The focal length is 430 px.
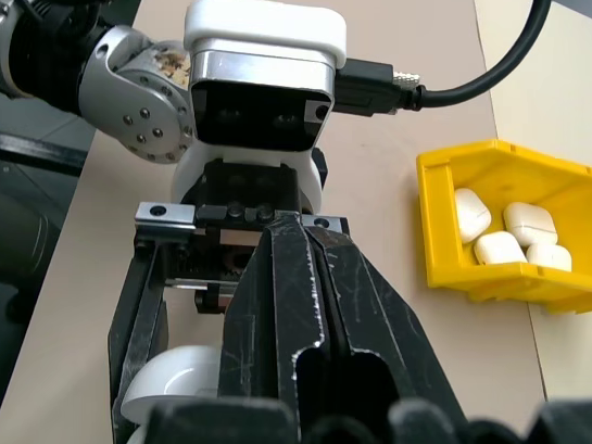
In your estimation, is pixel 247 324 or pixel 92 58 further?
pixel 92 58

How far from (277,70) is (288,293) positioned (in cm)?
7.3

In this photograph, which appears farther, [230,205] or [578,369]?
[578,369]

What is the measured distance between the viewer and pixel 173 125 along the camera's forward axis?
0.219 m

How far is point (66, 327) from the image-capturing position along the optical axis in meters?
0.246

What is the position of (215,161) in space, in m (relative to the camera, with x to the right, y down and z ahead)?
(-0.030, -0.023, 0.158)

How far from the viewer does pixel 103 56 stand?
20.8 centimetres

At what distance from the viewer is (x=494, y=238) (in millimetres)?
364

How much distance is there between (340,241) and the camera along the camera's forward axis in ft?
0.275

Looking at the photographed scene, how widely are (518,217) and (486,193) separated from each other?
34 millimetres

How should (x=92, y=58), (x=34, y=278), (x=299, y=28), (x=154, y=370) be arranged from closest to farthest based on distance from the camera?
1. (x=154, y=370)
2. (x=299, y=28)
3. (x=92, y=58)
4. (x=34, y=278)

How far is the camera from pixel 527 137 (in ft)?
1.563

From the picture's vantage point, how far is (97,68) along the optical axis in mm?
210

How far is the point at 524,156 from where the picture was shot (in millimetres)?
359

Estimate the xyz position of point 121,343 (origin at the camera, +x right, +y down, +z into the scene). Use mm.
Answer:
(-49, 34, 119)

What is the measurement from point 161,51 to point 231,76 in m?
0.126

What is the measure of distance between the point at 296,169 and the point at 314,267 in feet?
0.310

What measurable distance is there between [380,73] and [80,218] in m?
0.213

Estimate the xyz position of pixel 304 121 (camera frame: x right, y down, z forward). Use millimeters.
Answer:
(3, -32, 133)

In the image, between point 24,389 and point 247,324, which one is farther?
point 24,389

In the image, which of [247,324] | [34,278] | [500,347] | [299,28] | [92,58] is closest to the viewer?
[247,324]

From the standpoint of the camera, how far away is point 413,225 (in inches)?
14.32

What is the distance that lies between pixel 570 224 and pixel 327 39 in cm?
37.3
